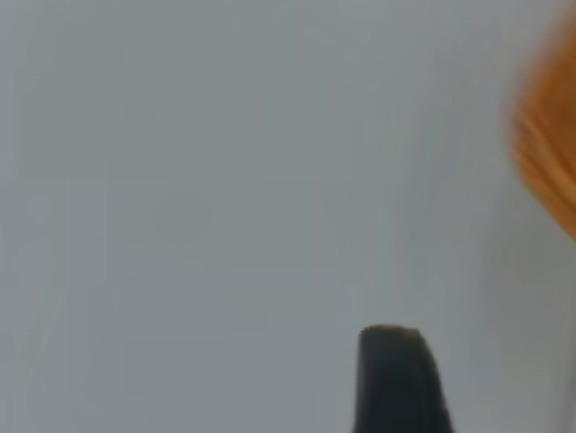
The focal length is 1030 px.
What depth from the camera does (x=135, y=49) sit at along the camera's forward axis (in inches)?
10.24

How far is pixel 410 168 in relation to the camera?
0.931 ft

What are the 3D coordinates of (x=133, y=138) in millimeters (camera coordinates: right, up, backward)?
(-40, 20, -264)

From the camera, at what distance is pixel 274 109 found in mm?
271

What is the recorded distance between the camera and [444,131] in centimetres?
28.4

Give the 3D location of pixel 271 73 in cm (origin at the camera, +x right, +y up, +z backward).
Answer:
(-0.4, 3.8, -26.9)

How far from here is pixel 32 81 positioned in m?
0.26

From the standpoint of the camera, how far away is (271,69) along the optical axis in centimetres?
26.9

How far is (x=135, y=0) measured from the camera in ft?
0.85

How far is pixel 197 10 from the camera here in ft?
0.86

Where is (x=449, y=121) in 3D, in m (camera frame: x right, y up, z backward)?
(0.044, 0.026, -0.284)

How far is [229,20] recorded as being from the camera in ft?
0.87
